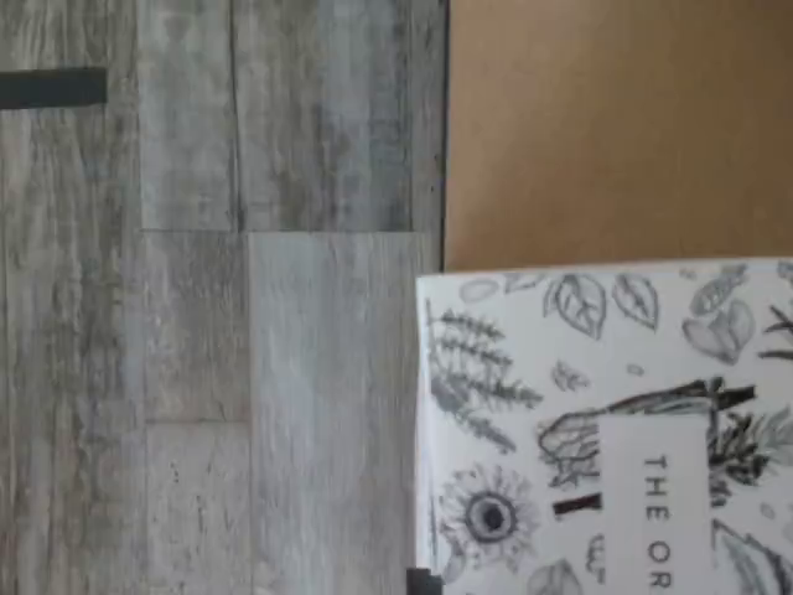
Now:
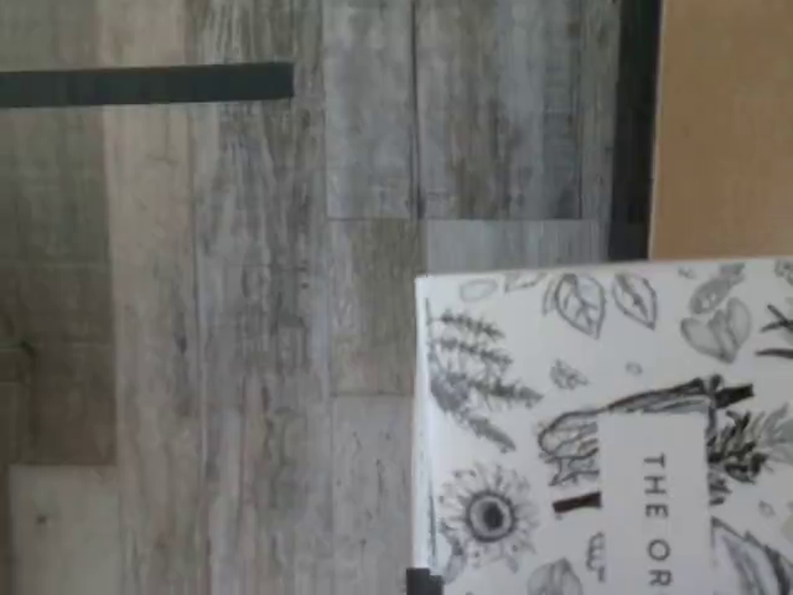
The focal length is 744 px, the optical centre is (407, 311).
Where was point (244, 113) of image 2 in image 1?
[56, 119]
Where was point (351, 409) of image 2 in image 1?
[169, 438]
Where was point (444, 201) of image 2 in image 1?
[267, 211]
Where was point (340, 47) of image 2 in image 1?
[155, 51]
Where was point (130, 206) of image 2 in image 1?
out of view
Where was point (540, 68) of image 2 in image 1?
[365, 72]
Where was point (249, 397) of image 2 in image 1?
[60, 423]
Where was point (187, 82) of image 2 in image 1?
[0, 88]
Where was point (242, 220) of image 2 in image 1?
[53, 231]
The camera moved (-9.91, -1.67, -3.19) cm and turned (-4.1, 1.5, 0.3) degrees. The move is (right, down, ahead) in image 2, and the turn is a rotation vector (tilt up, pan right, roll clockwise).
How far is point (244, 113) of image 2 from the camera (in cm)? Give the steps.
Same point in image 1: (56, 119)
Lens distortion: small
Without the rotation = (56, 119) rotated by (4.1, -1.5, -0.3) degrees = (23, 60)
Parallax in x = 23 - 244 = -221 px
Pixels from centre = 23 - 407 = -384 px
Depth = (focal length * move right - pixels from centre * move ahead) / parallax = (744 * (-9.91) - (-384) * (-3.19)) / (-221) = (-7373.04 - 1224.96) / (-221) = -8598 / (-221) = 38.9 cm
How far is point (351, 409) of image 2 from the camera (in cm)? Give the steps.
Same point in image 1: (169, 438)
Lens distortion: small
Without the rotation = (169, 438) rotated by (4.1, -1.5, -0.3) degrees = (150, 386)
Parallax in x = 150 - 351 = -201 px
Pixels from centre = 150 - 407 = -257 px
Depth = (focal length * move right - pixels from centre * move ahead) / parallax = (744 * (-9.91) - (-257) * (-3.19)) / (-201) = (-7373.04 - 819.83) / (-201) = -8192.87 / (-201) = 40.8 cm
